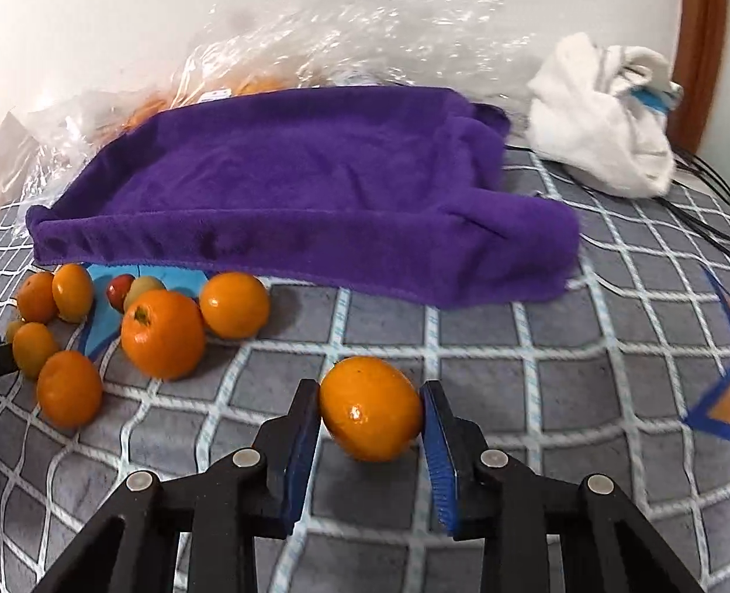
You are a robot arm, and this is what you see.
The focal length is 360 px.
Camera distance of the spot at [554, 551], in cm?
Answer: About 8.7 centimetres from the camera.
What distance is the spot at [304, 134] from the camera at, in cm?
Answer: Roughly 30.0 centimetres.
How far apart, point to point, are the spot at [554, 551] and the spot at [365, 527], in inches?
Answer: ~2.7 inches
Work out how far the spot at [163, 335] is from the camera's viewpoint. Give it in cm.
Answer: It's 13.5 centimetres away.
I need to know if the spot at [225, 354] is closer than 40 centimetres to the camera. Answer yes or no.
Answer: Yes
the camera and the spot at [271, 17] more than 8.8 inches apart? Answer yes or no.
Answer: Yes
